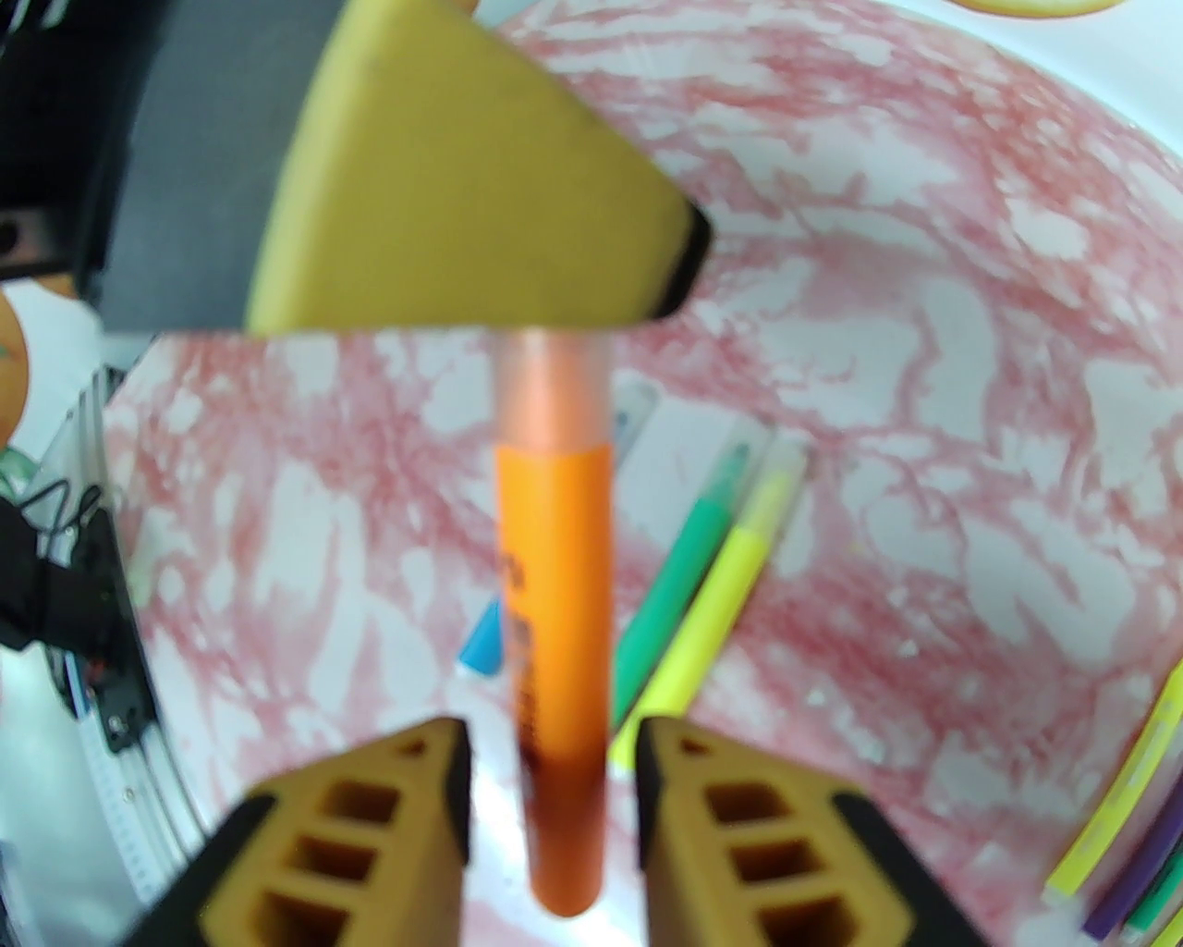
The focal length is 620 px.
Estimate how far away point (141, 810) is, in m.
0.27
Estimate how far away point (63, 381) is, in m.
0.50
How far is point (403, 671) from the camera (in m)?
0.25
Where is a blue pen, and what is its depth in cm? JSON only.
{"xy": [482, 652], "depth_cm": 22.3}
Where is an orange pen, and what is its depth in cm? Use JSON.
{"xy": [552, 379], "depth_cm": 7.2}
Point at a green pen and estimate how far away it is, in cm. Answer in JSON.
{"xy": [654, 622], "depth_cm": 20.5}
